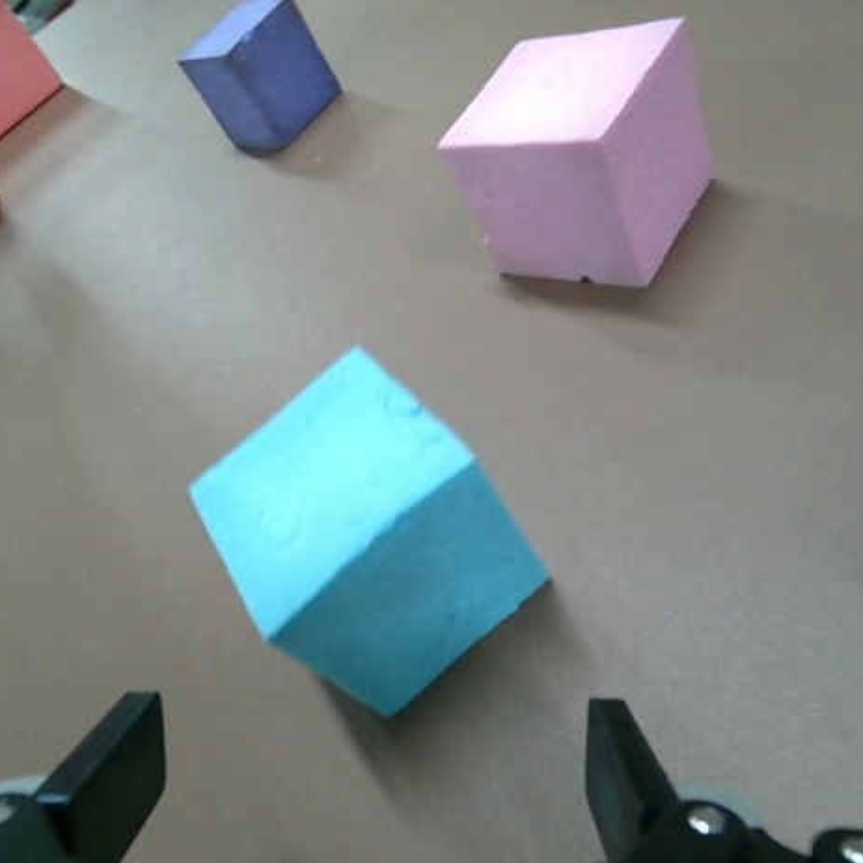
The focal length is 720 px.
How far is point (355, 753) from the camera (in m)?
0.202
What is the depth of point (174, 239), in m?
0.450
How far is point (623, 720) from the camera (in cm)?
13.5
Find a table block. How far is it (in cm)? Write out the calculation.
Location: (261, 73)
Opposite edges: (210, 111), (314, 40)
Size in pixels = sqrt((314 - 210)**2 + (111 - 40)**2) = 126 px
Actual size ~ 8.1 cm
Distance from the camera = focal length * actual size / size in pixels = 720 * 8.1 / 126 = 46.3 cm
